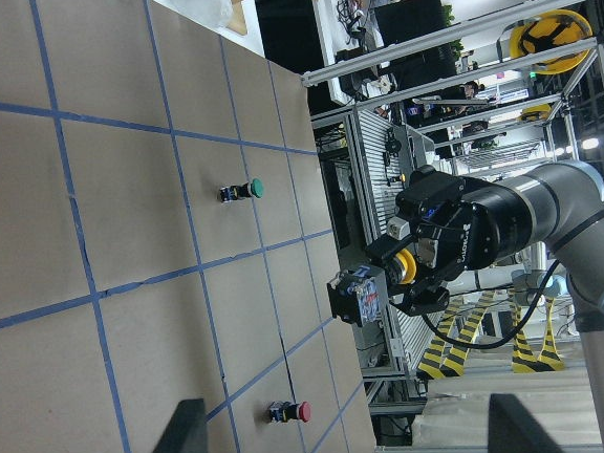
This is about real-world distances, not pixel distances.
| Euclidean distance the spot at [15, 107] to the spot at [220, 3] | 0.691 m |
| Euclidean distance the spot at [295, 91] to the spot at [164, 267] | 0.826 m |
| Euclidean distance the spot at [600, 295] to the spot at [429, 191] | 0.230 m |
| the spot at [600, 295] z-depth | 0.506 m |
